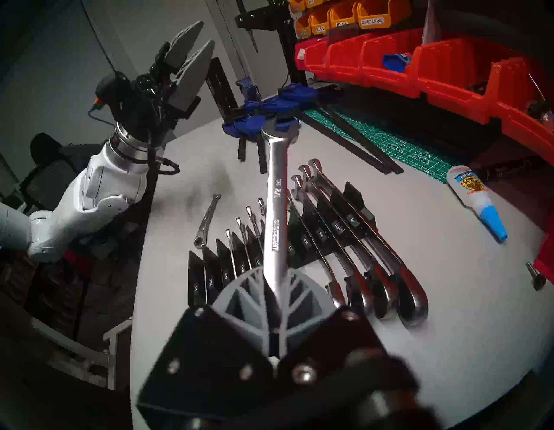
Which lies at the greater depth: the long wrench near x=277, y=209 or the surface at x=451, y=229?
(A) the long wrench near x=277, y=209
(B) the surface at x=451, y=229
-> B
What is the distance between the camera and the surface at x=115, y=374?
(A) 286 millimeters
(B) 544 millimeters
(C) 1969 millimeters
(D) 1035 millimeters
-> D
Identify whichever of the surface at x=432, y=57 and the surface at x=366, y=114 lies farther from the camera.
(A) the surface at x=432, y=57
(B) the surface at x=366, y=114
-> B
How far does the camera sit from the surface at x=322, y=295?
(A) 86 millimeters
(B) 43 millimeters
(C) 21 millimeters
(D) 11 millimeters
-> A
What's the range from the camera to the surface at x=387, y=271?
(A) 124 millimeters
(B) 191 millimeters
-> B
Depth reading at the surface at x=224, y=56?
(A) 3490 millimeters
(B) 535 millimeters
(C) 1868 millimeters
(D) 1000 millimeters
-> C
